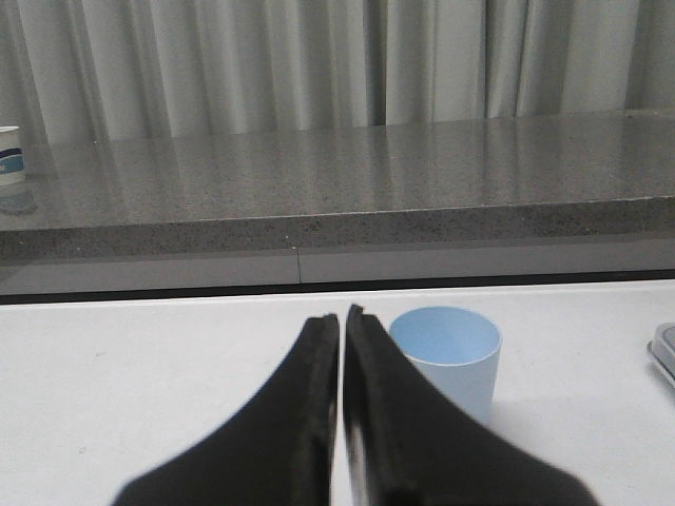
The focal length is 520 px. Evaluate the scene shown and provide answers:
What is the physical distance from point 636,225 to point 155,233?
0.522 m

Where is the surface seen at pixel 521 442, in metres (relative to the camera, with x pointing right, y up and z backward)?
(0.128, -0.148, -0.364)

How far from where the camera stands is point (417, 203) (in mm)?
578

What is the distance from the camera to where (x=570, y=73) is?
45.43 inches

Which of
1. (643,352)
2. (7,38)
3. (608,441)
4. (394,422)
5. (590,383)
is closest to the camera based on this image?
(394,422)

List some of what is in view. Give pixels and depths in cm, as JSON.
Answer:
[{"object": "white cup", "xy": [10, 154], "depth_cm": 82.0}]

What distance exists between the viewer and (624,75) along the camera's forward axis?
110.5 centimetres

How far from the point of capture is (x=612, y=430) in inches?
14.49

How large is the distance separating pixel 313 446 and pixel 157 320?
0.529 metres

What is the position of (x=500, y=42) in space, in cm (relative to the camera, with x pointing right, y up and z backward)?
(33.9, 39.2, -109.1)

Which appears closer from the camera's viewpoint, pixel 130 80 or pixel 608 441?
pixel 608 441

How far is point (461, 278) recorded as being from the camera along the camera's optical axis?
595mm

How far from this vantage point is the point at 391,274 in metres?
0.595

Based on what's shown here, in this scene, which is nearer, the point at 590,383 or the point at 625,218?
the point at 590,383

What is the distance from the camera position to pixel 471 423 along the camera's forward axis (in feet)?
0.235

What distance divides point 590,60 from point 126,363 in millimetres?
1099

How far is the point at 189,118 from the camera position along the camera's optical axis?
3.890 ft

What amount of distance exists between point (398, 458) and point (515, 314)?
19.53 inches
